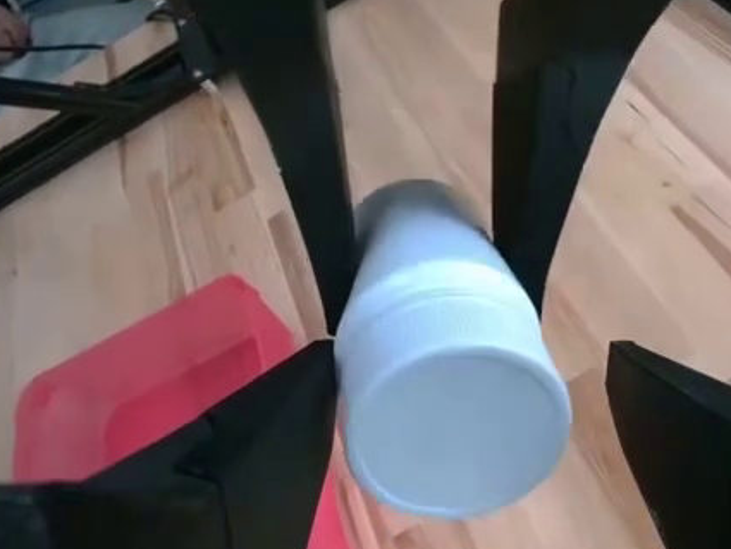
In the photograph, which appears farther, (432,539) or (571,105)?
(432,539)

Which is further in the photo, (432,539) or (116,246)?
(116,246)

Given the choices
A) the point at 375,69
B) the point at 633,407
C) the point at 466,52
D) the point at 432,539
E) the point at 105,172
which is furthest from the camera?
the point at 105,172

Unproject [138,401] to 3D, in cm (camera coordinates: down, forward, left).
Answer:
(9.9, 45.7, 17.6)

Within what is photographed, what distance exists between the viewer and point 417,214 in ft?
0.372

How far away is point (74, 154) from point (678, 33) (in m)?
0.615

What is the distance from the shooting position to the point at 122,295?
0.524 m

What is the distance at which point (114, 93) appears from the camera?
2.018 feet

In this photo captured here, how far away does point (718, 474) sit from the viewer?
6.7 centimetres

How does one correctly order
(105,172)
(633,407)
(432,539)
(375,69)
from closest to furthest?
(633,407)
(432,539)
(375,69)
(105,172)

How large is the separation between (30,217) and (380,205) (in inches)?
24.90

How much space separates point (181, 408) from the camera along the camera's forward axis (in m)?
0.438

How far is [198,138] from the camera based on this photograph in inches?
23.14

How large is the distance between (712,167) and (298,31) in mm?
359

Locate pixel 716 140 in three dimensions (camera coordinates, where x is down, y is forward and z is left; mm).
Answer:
(-93, 357, -243)

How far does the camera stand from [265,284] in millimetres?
463

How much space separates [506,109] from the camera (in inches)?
4.50

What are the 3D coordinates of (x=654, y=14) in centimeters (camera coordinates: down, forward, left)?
(-4.4, 8.7, -4.8)

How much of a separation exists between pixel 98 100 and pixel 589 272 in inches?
20.71

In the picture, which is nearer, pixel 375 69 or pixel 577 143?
pixel 577 143

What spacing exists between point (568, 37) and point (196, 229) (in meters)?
0.472

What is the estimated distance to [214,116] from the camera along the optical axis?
1.950 ft

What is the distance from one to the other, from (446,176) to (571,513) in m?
0.257
